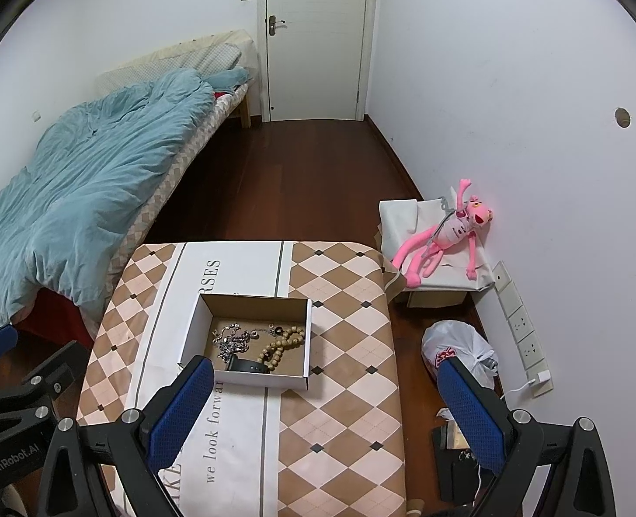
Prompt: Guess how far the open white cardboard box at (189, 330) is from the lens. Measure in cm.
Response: 35 cm

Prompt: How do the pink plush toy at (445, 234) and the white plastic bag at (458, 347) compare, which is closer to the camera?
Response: the white plastic bag

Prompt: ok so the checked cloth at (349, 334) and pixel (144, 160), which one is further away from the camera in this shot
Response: pixel (144, 160)

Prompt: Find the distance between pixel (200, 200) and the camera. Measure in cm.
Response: 143 cm

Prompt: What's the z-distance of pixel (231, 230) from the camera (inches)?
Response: 50 in

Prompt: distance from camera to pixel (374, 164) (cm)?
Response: 174 cm

